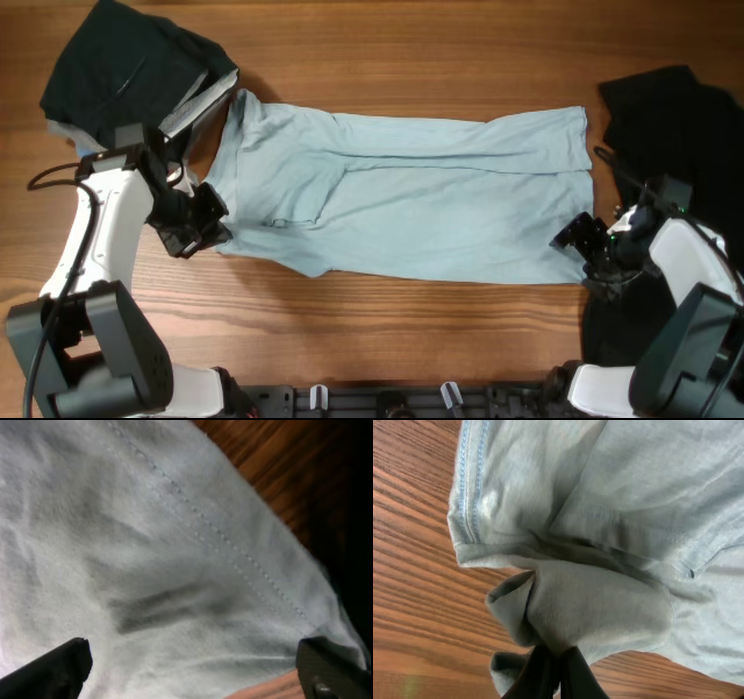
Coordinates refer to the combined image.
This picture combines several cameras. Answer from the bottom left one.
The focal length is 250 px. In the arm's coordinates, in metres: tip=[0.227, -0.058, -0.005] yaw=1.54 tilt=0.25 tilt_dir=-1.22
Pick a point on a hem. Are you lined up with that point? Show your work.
Hem: pixel (260, 565)
Where the gripper would land: (198, 633)
Gap right in the picture ≈ 0.020 m
Gap up in the picture ≈ 0.036 m
Picture right, in the arm's axes = (cos(yaw), sin(yaw)) = (cos(1.54), sin(1.54)) = (0.031, 1.000)
Picture up, in the arm's axes = (-sin(yaw), cos(yaw)) = (-1.000, 0.031)
Move = gap right × picture right + gap up × picture up = 0.020 × (0.031, 1.000) + 0.036 × (-1.000, 0.031) = (-0.035, 0.021) m
Target = tip + move = (0.227, -0.058) + (-0.035, 0.021) = (0.192, -0.037) m
Length of the move = √((-0.035)² + 0.021²) = 0.041 m
Lined up (within 0.02 m)? 0.041 ≥ 0.02, so no
